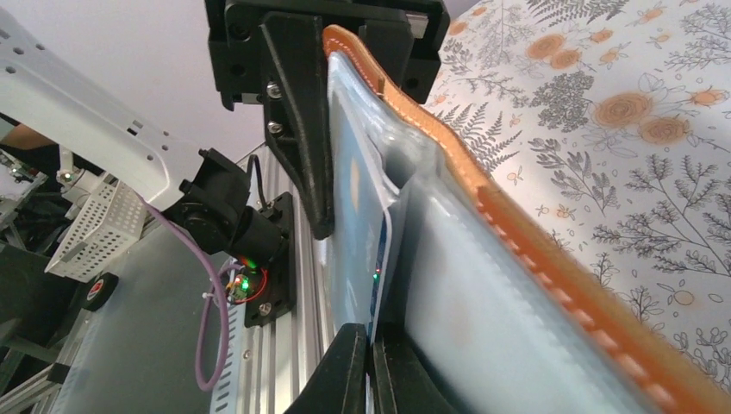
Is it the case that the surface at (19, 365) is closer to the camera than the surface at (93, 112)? No.
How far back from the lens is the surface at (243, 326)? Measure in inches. Approximately 16.9 in.
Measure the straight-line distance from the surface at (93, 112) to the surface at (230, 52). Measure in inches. Approximately 9.3 in.
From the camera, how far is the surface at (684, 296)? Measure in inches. Approximately 8.6 in.
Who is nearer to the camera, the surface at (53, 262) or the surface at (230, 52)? The surface at (230, 52).
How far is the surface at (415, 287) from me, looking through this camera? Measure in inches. Approximately 3.2 in.
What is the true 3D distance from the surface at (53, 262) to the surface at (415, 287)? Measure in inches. Approximately 39.9 in.
